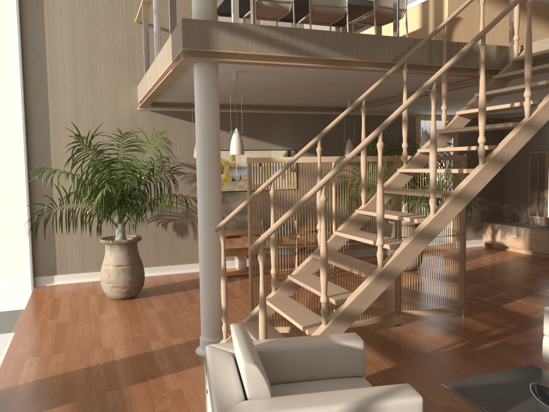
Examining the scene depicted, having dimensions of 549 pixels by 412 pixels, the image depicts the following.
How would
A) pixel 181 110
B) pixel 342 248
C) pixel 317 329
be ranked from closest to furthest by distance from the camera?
pixel 317 329, pixel 181 110, pixel 342 248

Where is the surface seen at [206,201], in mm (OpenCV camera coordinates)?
(-554, -40, 4131)

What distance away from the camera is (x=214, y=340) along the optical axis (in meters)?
4.23

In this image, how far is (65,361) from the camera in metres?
4.15

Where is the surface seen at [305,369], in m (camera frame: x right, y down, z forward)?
(0.17, 0.90, 2.79)

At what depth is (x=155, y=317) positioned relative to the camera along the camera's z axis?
5.29 meters

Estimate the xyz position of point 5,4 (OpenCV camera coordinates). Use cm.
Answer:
(-286, -215, 536)

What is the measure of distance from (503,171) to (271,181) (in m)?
6.98

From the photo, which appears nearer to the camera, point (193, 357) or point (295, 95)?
point (193, 357)

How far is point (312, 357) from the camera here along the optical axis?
2.80 metres

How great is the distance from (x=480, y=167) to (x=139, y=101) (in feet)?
16.0

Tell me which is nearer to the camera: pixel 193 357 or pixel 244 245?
pixel 193 357

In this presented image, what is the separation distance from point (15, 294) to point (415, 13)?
5.72 meters

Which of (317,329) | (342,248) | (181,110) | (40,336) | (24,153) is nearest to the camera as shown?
(317,329)

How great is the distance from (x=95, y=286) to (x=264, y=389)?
16.7 feet

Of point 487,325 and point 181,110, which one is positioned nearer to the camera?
point 487,325

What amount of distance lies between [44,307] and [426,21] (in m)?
5.68

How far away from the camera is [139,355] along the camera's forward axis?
4234mm

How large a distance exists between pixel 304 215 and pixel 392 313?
3.46 meters

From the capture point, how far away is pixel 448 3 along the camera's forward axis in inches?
231

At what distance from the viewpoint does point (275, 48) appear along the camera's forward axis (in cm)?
410

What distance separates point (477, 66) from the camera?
4.82 metres

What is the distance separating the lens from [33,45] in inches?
259
